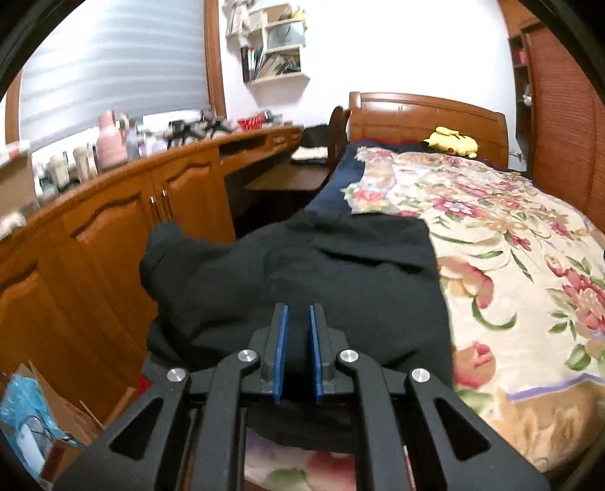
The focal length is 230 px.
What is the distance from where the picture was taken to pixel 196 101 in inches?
48.54

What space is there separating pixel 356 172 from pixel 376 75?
1232 mm

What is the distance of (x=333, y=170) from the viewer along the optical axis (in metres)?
1.22

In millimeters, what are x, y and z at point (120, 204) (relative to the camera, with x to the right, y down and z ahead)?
(-508, -131, 499)

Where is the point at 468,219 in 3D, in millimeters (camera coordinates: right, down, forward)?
(507, -95, 564)

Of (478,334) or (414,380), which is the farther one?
(478,334)

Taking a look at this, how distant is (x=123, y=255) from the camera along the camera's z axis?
529 millimetres

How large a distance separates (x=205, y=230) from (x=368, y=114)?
61.75 inches

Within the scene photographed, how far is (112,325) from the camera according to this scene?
481 mm

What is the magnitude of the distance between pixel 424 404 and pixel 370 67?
2.19 m

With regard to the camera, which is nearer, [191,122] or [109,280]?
[109,280]

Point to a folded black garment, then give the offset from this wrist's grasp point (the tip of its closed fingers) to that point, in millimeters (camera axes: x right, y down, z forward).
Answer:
(340, 272), offset (37, -15, 78)

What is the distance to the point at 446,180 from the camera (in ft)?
3.13

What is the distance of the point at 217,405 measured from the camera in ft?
0.17

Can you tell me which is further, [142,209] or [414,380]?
[142,209]

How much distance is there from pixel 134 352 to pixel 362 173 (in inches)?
46.55

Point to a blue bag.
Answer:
[30,416]

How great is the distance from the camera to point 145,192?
583 mm

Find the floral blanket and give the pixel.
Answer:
(511, 246)

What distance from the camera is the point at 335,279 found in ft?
0.64
